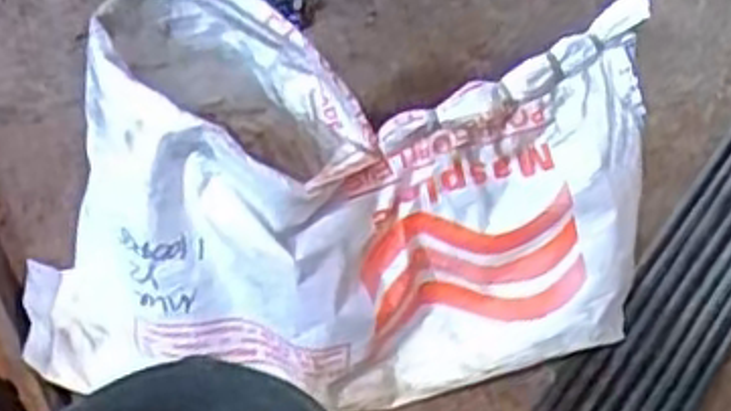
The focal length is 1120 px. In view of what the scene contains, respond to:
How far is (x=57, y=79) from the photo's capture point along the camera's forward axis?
1125mm

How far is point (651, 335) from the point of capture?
0.927 m

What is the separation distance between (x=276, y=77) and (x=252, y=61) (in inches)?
1.98

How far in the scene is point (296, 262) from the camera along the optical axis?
0.765 metres

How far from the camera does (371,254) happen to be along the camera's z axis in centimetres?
82.0

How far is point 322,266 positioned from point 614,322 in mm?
271

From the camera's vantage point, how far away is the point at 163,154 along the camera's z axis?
74.6 centimetres

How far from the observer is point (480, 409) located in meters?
0.889

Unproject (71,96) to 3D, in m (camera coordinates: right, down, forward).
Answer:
(-0.286, -0.107, 1.110)

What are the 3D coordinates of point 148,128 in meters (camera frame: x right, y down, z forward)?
(-0.142, -0.051, 0.744)

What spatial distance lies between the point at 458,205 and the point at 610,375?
0.199 m

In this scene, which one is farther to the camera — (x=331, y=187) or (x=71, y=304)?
(x=71, y=304)

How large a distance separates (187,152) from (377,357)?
0.750 ft

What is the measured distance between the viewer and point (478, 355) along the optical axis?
0.870 meters

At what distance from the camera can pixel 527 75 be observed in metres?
0.809

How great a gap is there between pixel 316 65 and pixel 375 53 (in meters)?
0.373

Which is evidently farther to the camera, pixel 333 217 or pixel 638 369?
pixel 638 369

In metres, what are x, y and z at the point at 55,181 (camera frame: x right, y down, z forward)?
(-0.278, -0.022, 1.030)

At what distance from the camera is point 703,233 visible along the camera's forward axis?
3.290 ft

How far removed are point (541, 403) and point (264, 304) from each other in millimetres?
245

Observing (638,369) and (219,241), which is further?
(638,369)
